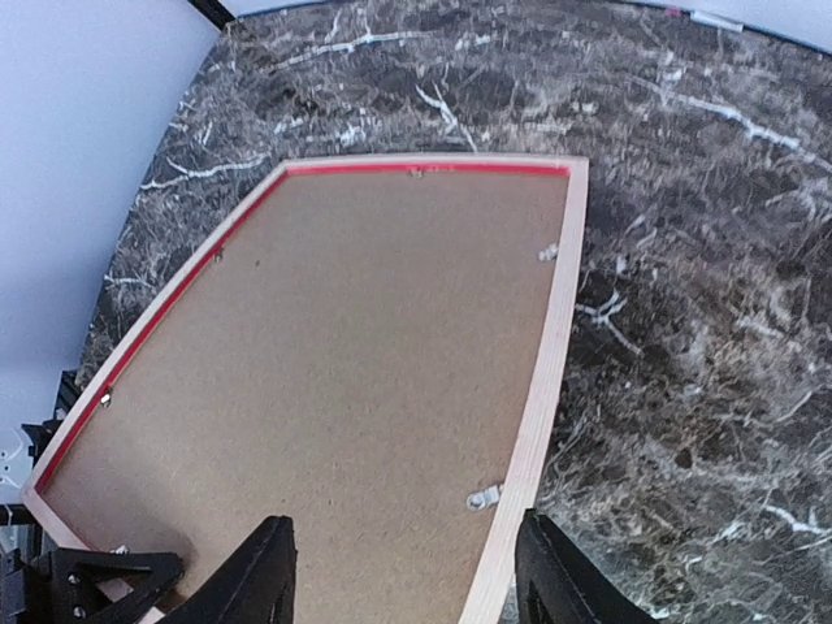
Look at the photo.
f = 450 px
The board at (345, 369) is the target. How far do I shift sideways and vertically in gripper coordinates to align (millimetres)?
The gripper should go 39 mm left and 66 mm down.
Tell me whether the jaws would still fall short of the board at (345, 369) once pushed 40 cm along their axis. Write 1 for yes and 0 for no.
0
